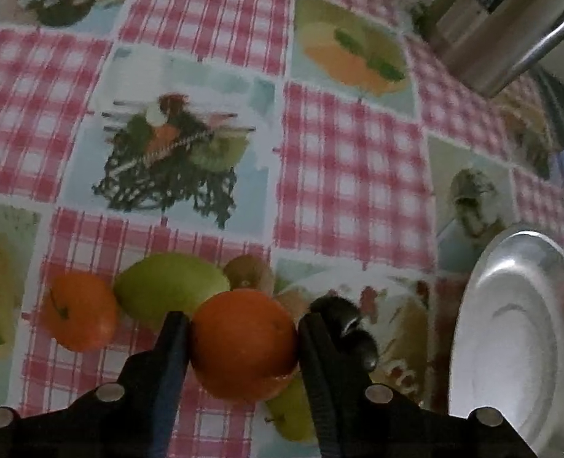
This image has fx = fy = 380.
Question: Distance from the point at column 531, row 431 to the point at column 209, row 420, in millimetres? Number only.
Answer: 285

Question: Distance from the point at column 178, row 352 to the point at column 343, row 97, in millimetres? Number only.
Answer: 225

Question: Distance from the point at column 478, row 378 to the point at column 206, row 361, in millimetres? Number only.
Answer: 227

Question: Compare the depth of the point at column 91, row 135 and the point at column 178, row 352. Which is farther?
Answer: point at column 91, row 135

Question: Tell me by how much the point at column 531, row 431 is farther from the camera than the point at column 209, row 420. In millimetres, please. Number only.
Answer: 75

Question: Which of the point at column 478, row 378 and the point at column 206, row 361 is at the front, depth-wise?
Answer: point at column 206, row 361

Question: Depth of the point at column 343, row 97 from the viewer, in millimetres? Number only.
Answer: 267

